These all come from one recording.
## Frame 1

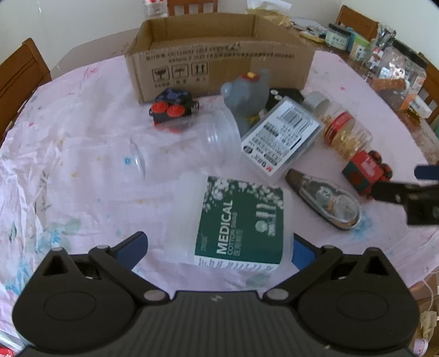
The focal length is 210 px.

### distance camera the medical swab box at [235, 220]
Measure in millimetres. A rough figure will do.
129 millimeters.

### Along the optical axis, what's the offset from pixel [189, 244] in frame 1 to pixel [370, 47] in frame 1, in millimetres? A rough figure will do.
260 millimeters.

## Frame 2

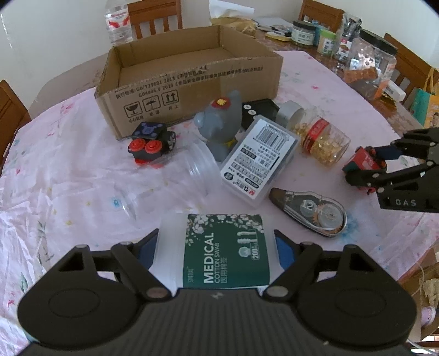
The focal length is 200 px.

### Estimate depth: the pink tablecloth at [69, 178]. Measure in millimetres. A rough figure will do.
222 millimeters.

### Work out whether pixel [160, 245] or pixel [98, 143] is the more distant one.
Pixel [98, 143].

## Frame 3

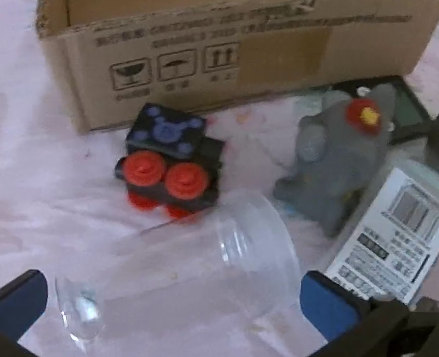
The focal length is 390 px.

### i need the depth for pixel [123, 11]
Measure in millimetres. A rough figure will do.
253 millimeters.

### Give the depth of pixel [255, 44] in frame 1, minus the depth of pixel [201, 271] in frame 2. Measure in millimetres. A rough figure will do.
101 millimeters.

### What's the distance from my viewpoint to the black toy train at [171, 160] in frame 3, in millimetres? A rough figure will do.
187 millimeters.

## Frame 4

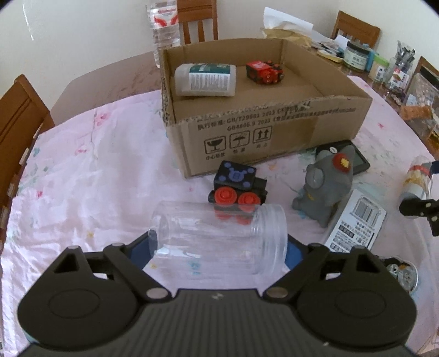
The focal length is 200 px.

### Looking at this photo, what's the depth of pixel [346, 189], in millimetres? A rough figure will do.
136 millimeters.

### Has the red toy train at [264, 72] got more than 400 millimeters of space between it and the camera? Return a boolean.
False

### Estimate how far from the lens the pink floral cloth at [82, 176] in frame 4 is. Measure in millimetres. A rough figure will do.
229 millimeters.

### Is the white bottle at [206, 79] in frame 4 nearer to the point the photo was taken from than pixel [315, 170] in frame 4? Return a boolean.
False

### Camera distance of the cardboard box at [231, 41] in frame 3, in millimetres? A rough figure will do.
190 millimeters.

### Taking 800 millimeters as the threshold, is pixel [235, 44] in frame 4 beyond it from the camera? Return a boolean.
False

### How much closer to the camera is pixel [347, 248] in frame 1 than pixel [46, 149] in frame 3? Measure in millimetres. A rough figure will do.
52 millimeters.

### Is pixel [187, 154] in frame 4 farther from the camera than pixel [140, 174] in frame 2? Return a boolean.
False

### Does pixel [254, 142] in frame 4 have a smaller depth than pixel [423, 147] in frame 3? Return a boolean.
True

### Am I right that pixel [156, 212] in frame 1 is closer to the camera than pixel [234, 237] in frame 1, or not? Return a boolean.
False

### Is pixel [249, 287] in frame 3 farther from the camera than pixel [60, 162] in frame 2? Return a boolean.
False

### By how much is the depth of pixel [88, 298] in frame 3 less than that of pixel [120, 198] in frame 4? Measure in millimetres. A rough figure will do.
36 millimeters.

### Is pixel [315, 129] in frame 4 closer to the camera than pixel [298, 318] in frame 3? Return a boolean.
False

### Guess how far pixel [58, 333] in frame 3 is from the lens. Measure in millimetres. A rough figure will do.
161 millimeters.

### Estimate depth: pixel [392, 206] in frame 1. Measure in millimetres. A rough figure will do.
181 millimeters.

